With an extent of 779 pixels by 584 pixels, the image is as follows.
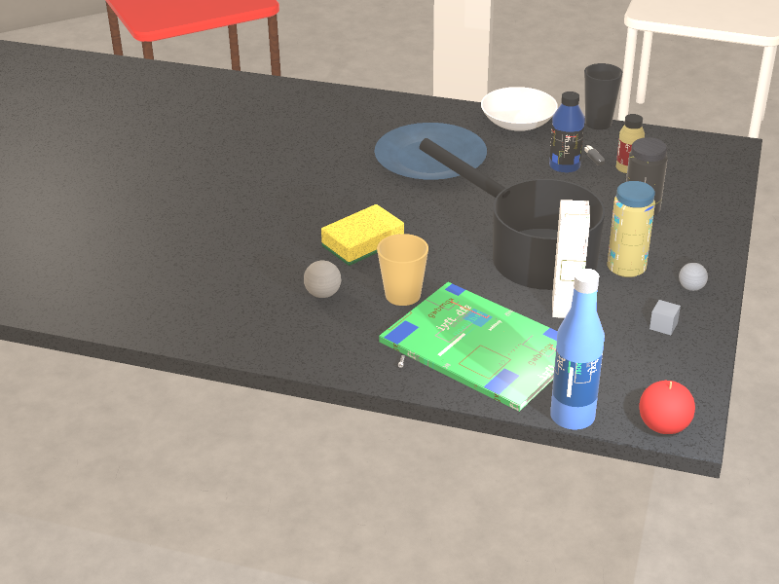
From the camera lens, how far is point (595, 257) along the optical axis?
1.94 meters

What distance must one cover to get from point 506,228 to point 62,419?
144.9 cm

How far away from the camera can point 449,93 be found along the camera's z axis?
3.62 metres

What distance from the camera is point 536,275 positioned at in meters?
1.92

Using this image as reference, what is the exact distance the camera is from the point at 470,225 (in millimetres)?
2074

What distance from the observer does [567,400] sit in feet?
5.42

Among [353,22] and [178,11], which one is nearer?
[178,11]

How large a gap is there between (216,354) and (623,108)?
223.4 cm

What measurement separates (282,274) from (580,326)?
560 mm

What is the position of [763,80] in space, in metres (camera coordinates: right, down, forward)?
(1.049, -0.594, 3.546)

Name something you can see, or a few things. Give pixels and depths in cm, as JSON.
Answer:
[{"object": "jar", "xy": [631, 229], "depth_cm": 189.3}, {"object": "book", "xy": [478, 345], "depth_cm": 180.6}]

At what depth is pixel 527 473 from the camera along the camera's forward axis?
277.9 centimetres

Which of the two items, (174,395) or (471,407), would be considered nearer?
(471,407)

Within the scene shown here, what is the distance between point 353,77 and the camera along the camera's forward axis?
169.41 inches

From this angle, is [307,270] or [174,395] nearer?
[307,270]

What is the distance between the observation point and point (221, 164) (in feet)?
7.34

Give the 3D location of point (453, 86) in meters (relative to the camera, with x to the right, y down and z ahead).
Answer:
(0.182, -0.587, 3.607)

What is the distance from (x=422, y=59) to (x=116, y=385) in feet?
6.17
